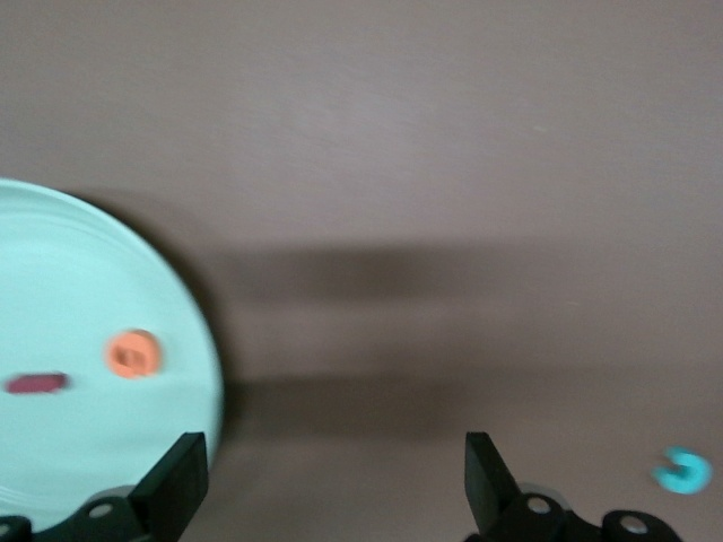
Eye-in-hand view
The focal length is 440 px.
Query: Work out how far the surface at (x=578, y=134) is from the camera's viewpoint. [centimetres] Digits only.
Result: 21.8
Query: Let me know the depth of the surface at (x=628, y=329). [centimetres] Digits only.
Result: 23.5
Query: Is the gap between the camera and the surface at (x=64, y=311) smaller than 10 centimeters? Answer yes or no.
Result: no
